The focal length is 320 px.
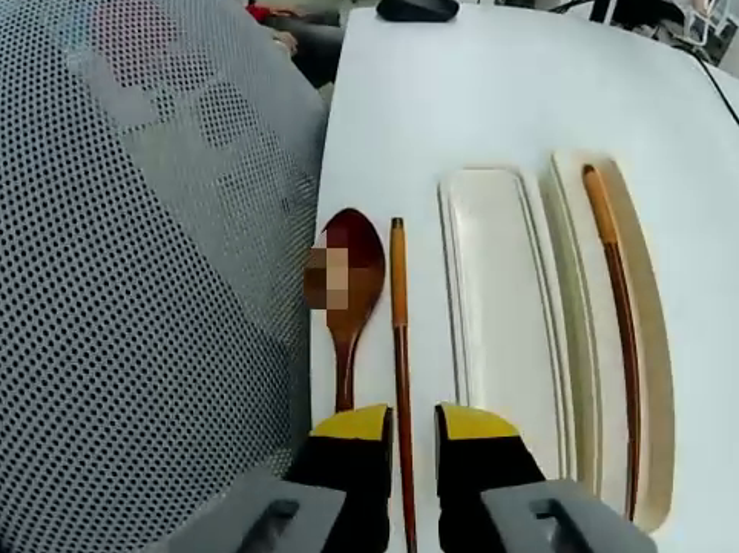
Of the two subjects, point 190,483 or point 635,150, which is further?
point 635,150

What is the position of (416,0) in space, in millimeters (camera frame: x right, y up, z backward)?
(44, 325, -277)

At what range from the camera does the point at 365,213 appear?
19.8 cm

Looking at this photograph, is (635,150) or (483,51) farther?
(483,51)

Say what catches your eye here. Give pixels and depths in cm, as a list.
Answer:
- brown wooden spoon (353, 305): 16.5 cm
- black mouse (417, 5): 27.7 cm
- white table (543, 103): 21.9 cm

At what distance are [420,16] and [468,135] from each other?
215 mm

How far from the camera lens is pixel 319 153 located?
239mm

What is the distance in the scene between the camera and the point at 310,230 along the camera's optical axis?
0.218m

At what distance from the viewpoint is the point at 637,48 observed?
10.10 inches

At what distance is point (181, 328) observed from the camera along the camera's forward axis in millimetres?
125

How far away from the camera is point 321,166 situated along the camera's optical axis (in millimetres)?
238

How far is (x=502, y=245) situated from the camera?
0.577 ft

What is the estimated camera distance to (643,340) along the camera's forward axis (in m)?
0.134

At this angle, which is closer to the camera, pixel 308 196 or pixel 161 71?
pixel 161 71

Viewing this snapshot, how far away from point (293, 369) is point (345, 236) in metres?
0.084

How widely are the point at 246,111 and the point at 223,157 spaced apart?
0.126ft

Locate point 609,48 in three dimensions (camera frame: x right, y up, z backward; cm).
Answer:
(30.3, 30.0, -25.4)

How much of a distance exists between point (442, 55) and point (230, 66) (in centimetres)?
20.7
